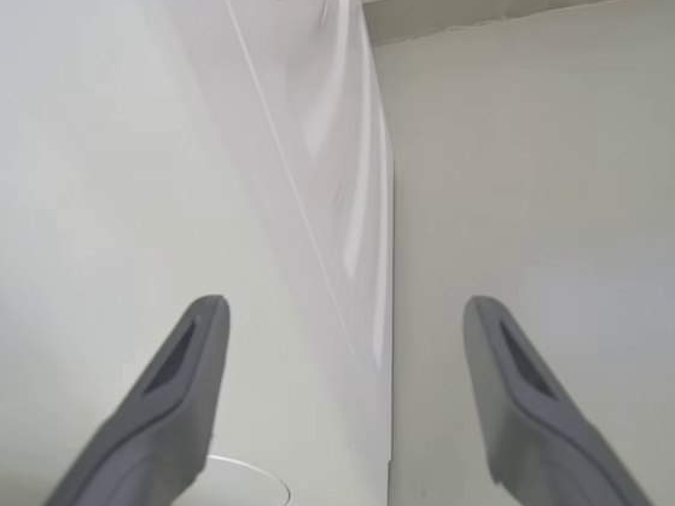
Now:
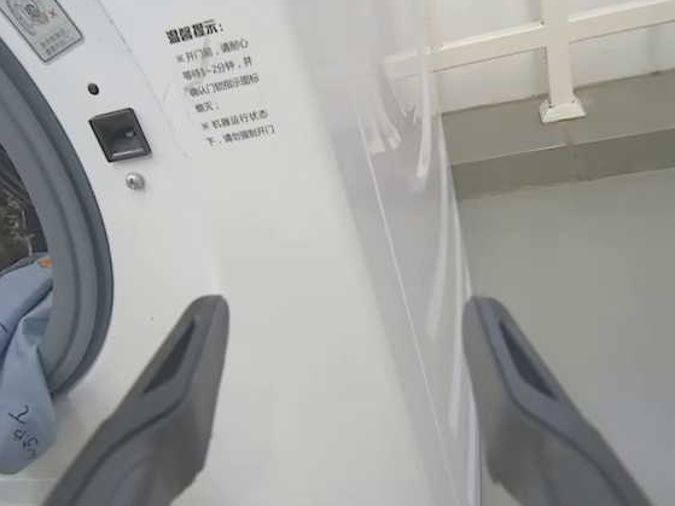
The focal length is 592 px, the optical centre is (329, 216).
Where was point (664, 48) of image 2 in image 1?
out of view
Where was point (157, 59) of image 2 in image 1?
out of view
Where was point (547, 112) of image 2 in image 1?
out of view
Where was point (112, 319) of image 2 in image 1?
out of view
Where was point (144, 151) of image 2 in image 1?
out of view
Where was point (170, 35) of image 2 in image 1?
out of view
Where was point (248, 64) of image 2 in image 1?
out of view
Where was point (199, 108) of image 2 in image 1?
out of view
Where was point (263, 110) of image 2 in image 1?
out of view
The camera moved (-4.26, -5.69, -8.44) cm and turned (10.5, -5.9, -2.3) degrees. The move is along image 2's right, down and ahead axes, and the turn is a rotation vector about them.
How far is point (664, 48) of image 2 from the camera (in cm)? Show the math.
In image 1: out of view, so can't triangulate
Estimated depth ≈ 93.9 cm
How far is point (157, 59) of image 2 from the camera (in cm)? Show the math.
In image 1: out of view, so can't triangulate
Estimated depth ≈ 20.8 cm
